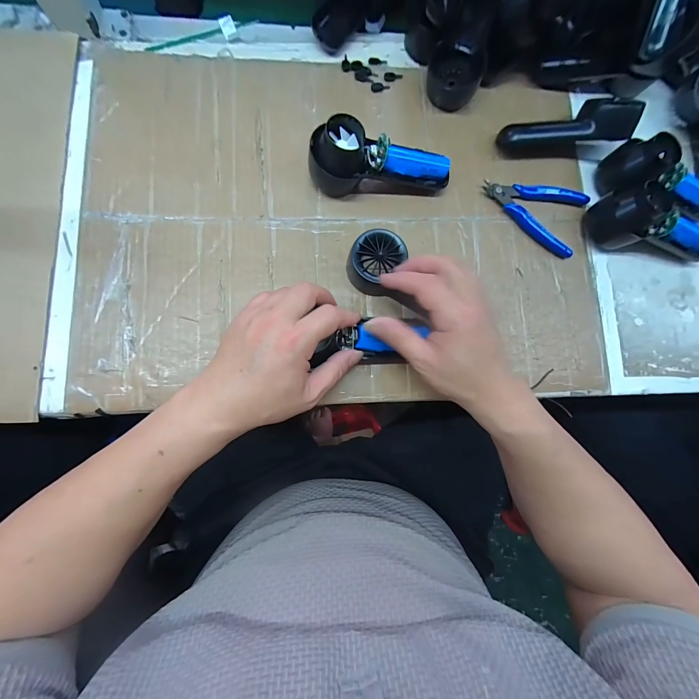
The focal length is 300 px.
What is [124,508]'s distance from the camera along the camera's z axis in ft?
0.674

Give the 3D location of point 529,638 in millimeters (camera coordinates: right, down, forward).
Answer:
(128, 206, 213)

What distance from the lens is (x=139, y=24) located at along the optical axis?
34.2 cm

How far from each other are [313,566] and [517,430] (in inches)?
7.76

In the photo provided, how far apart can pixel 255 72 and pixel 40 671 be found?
53.6 centimetres

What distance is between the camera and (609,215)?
0.327 m

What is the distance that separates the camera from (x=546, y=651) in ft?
0.674

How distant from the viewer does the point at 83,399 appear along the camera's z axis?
28.3cm

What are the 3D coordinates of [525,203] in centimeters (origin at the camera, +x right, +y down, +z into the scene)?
(20.4, -16.9, 34.7)

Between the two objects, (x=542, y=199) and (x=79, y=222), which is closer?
(x=79, y=222)

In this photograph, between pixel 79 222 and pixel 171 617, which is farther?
pixel 79 222

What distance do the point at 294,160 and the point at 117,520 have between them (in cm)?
36.2

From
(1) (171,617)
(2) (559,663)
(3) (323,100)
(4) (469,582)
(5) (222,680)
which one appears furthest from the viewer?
(3) (323,100)

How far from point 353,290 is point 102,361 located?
25.5cm

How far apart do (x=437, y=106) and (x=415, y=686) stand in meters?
0.524

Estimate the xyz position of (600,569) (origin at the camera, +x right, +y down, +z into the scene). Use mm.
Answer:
(207, 182, 248)

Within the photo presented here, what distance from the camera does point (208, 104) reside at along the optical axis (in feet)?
1.074

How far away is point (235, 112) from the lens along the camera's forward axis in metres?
0.330

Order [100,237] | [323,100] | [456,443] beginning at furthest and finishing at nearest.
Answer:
[456,443] → [323,100] → [100,237]

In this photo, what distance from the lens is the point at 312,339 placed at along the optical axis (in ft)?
0.759

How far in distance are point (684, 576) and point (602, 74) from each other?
1.782 feet

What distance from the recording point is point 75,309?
0.962ft

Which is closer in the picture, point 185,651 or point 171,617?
point 185,651
